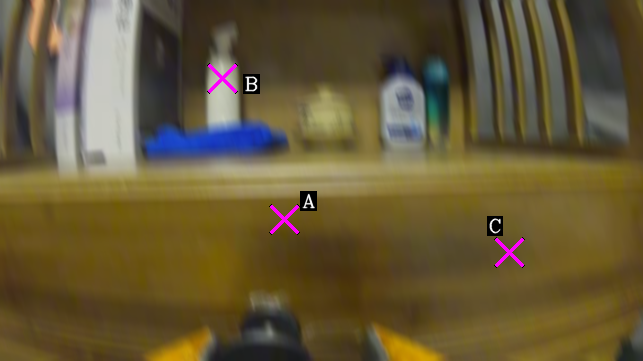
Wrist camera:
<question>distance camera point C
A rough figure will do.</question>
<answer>~137 mm</answer>
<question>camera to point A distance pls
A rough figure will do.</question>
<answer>~132 mm</answer>
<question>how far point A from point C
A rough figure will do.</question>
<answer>~99 mm</answer>
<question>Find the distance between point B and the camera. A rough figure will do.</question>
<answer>~423 mm</answer>
